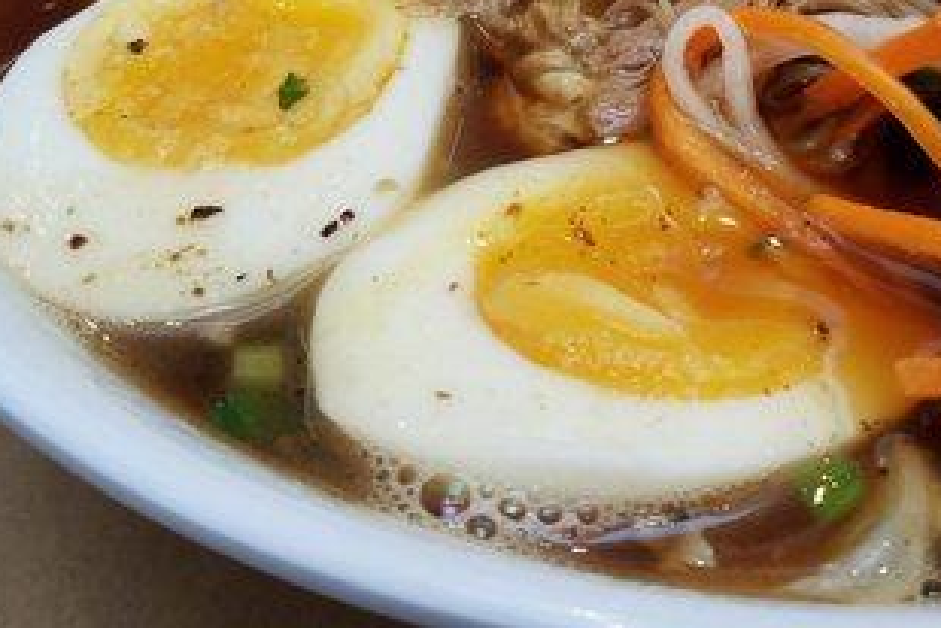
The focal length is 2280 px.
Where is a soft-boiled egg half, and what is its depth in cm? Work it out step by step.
Location: (596, 338)
Opposite edges: (317, 320), (912, 350)
Size in the image = sqrt((912 - 317)^2 + (350 - 320)^2) = 596 px
Real size: about 5.3 cm
Distance from the camera = focal length * real size / size in the image = 2280 * 5.3 / 596 = 20.3 cm
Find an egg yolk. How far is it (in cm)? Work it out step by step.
Location: (678, 298)
Opposite edges: (478, 250), (915, 347)
Size in the image = sqrt((915 - 478)^2 + (347 - 250)^2) = 448 px
Real size: about 4.1 cm
Distance from the camera = focal length * real size / size in the image = 2280 * 4.1 / 448 = 20.9 cm
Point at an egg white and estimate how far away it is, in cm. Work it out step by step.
Location: (505, 398)
Opposite edges: (323, 295), (845, 441)
Size in the image = sqrt((845 - 323)^2 + (441 - 295)^2) = 542 px
Real size: about 4.7 cm
Distance from the camera = focal length * real size / size in the image = 2280 * 4.7 / 542 = 19.8 cm
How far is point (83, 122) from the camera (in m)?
0.220
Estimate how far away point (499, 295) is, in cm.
20.6
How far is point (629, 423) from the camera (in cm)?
19.7
